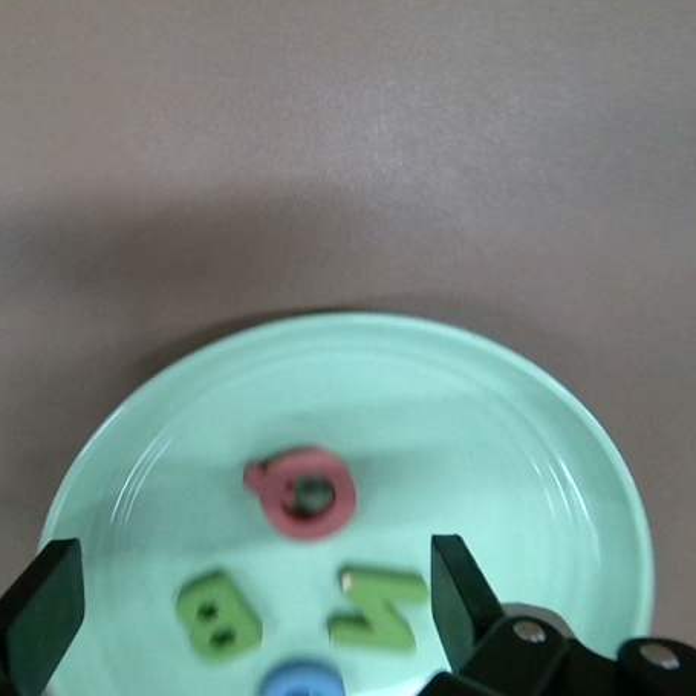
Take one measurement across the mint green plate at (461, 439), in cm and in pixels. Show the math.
True size ≈ 18.2 cm
Edges: (54, 504), (640, 504)
Size in pixels = 640 - 54 = 586 px
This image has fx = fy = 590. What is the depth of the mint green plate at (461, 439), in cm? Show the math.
Distance from the camera = focal length · true size / size in pixels = 590 · 18.2 / 586 = 18.3 cm
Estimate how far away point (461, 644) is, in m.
0.121
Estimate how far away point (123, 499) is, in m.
0.195
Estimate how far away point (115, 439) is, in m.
0.179
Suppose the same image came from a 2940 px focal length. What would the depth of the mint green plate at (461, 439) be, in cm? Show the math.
Distance from the camera = focal length · true size / size in pixels = 2940 · 18.2 / 586 = 91.3 cm
